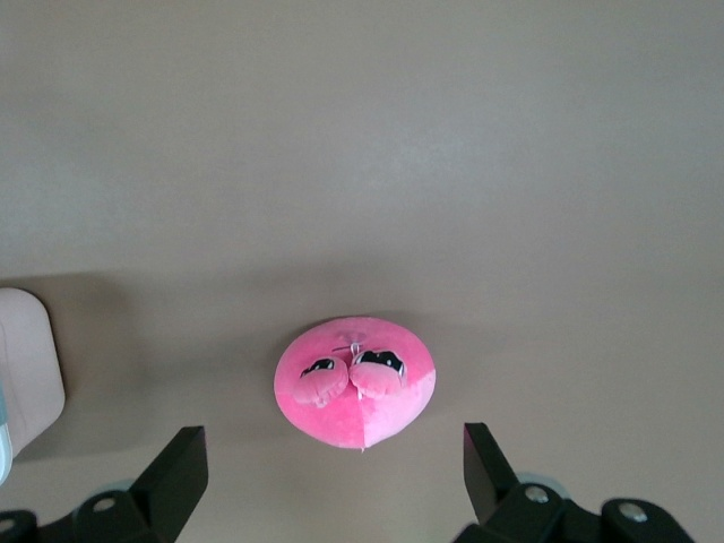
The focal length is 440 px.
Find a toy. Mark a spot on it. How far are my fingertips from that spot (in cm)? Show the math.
Where the fingertips would meet: pixel (335, 432), depth ≈ 16.4 cm
Toy: pixel (355, 378), depth ≈ 42.3 cm
Ahead = object depth - fingertip depth = 42.3 - 16.4 = 25.9 cm
Right of the fingertips ≈ 0.2 cm
Down from the fingertips ≈ 4.2 cm
Distance = sqrt(ahead^2 + right^2 + down^2) = sqrt(25.9^2 + 0.2^2 + 4.2^2) = 26.2 cm
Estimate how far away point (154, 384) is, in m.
0.602
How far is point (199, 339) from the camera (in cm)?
59.4
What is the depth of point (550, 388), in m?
0.607
